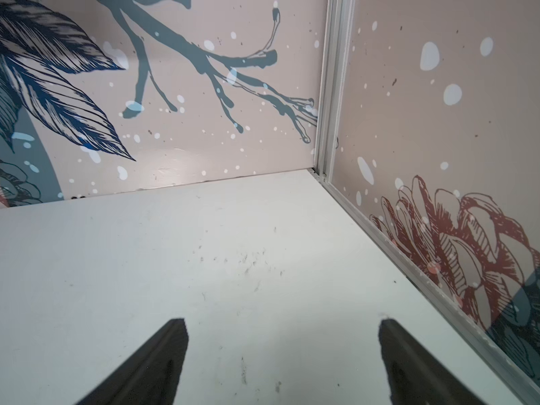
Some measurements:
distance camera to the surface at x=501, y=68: 22.4 cm
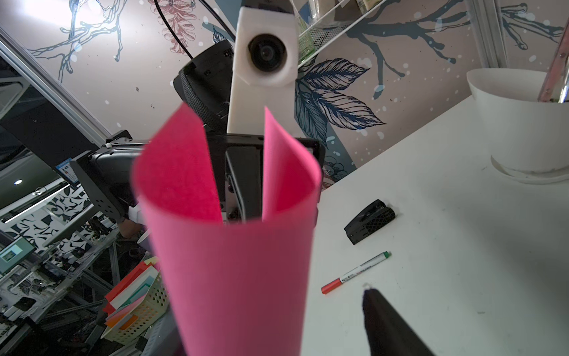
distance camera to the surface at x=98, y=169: 35.6 cm
